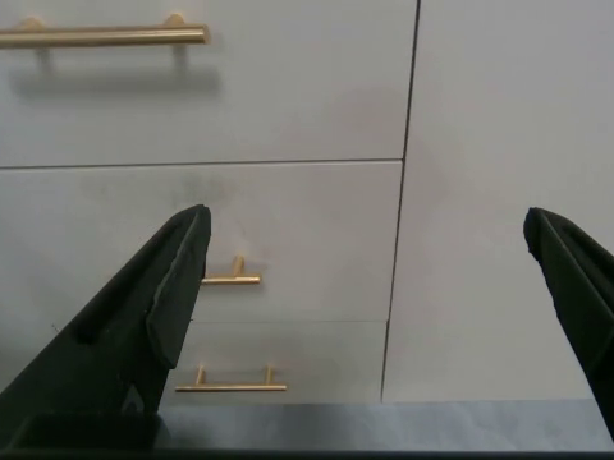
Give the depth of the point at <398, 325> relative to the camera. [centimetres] Maybe 54.4 cm.
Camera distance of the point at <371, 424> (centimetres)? Maybe 73.5 cm.
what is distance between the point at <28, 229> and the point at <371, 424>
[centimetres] Close to 60.1 cm.
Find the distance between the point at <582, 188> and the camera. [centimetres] Somewhere near 37.4 cm.
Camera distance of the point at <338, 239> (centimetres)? Depth: 43.0 cm.
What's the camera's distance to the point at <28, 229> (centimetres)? Roughly 42.7 cm.
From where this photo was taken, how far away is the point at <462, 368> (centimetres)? Estimated at 61.8 cm.
